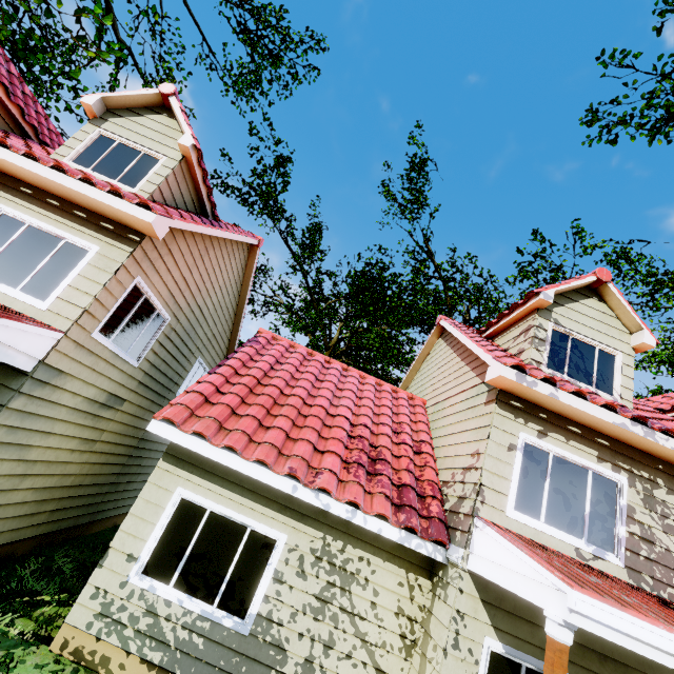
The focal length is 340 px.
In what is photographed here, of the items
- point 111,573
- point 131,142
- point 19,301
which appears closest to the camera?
point 111,573

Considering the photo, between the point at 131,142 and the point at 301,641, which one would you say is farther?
the point at 131,142

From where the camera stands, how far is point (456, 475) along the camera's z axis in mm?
6270

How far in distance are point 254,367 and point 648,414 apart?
8.23m

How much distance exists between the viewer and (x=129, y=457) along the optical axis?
9.34m

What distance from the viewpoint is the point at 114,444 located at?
8.30 meters

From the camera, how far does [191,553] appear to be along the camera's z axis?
17.6ft

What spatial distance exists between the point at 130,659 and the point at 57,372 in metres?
4.42

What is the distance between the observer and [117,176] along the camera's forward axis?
6.71 m

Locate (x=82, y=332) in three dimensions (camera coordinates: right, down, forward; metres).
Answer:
(-4.35, -0.08, 5.76)

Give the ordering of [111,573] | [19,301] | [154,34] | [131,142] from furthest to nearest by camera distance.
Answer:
[154,34] > [131,142] > [19,301] > [111,573]

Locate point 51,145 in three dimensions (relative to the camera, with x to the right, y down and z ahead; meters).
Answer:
(-7.72, -5.16, 9.10)

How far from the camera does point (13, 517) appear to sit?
6.02 metres

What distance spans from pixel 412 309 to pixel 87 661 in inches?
636

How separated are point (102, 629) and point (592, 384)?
9051 millimetres

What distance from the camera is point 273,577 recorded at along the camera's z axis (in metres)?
5.36

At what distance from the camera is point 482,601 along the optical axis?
4.86 metres

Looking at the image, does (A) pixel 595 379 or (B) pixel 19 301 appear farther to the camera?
(A) pixel 595 379

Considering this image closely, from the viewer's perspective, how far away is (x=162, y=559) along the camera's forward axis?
17.3ft

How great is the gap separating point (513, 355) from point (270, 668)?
6.78 meters

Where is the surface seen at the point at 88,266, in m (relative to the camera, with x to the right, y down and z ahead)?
(-4.33, -1.22, 5.88)

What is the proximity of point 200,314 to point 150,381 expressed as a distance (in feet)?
7.63

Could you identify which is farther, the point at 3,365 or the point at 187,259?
the point at 187,259
